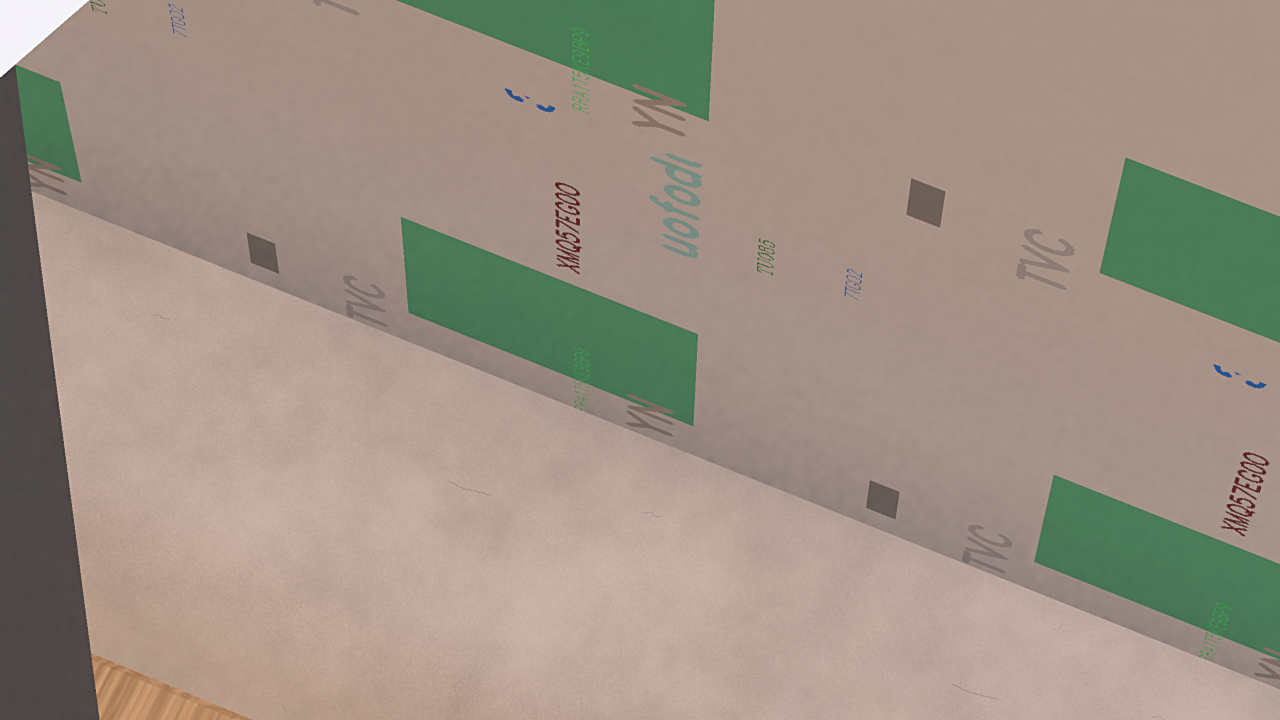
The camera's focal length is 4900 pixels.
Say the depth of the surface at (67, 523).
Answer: about 0.55 m
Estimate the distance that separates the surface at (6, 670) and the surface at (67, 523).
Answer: about 0.02 m
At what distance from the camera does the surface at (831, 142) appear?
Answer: about 1.49 m
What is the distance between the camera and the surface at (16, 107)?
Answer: about 0.47 m
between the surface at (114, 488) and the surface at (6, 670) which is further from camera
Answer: the surface at (114, 488)
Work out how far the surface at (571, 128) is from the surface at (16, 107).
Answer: about 1.09 m
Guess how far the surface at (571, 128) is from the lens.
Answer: about 1.56 m
